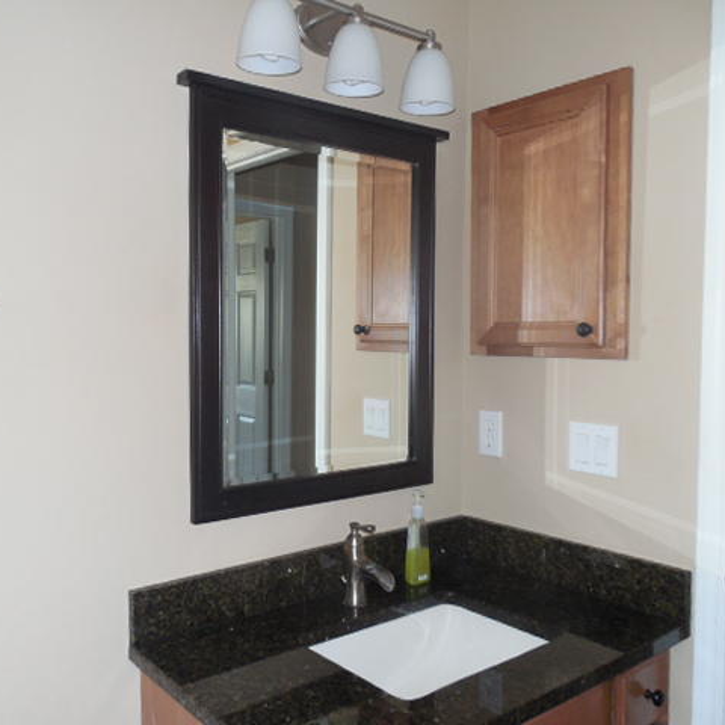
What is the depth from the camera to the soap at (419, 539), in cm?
166.5
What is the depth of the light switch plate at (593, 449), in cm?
159.9
